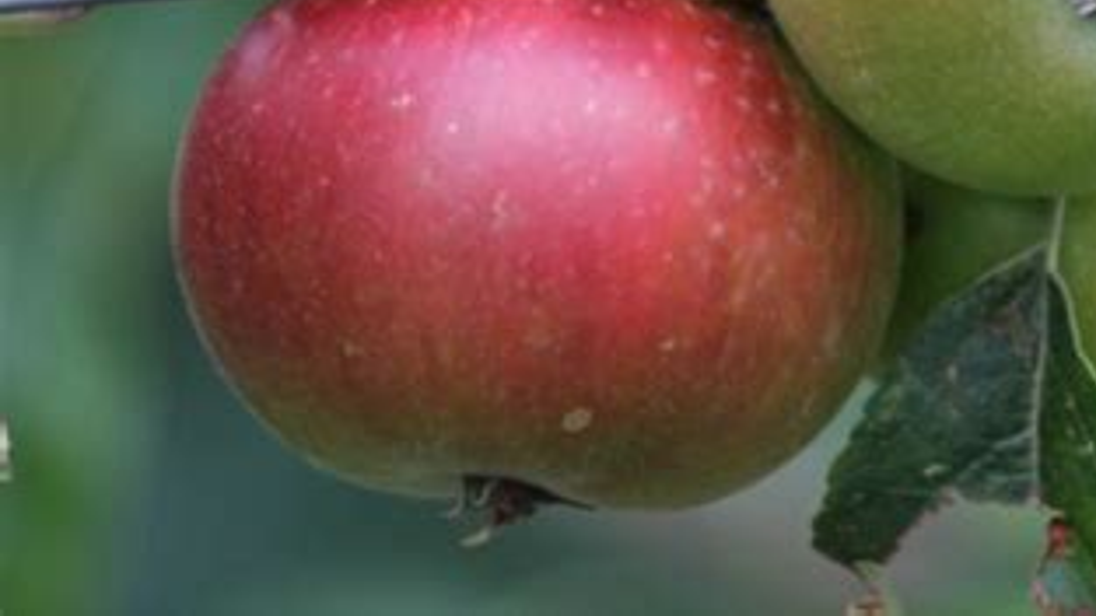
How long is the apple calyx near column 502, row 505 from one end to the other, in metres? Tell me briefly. 0.014 m.
